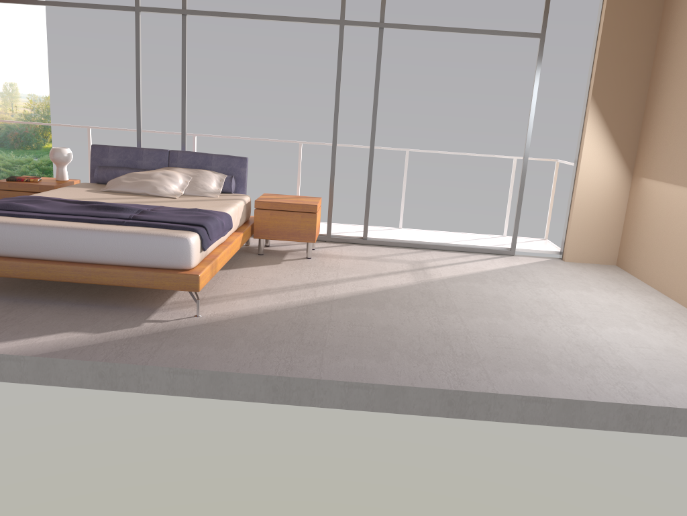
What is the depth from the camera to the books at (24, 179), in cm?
616.1
